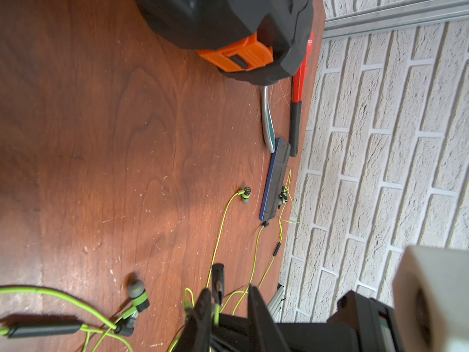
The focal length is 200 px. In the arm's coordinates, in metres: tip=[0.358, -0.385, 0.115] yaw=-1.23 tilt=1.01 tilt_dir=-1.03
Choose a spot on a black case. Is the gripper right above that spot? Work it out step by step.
Black case: at (199, 25)
Where the gripper would land: (122, 233)
Gap right in the picture ≈ 0.030 m
Gap up in the picture ≈ 0.121 m
Picture right, in the arm's axes = (cos(yaw), sin(yaw)) = (cos(-1.23), sin(-1.23)) = (0.334, -0.942)
Picture up, in the arm's axes = (-sin(yaw), cos(yaw)) = (0.942, 0.334)
Move = gap right × picture right + gap up × picture up = 0.030 × (0.334, -0.942) + 0.121 × (0.942, 0.334) = (0.124, 0.012) m
Goal = tip + move = (0.358, -0.385) + (0.124, 0.012) = (0.482, -0.373) m
Distance to move = √(0.124² + 0.012²) = 0.125 m
Lined up (within 0.02 m)? 0.125 ≥ 0.02, so no
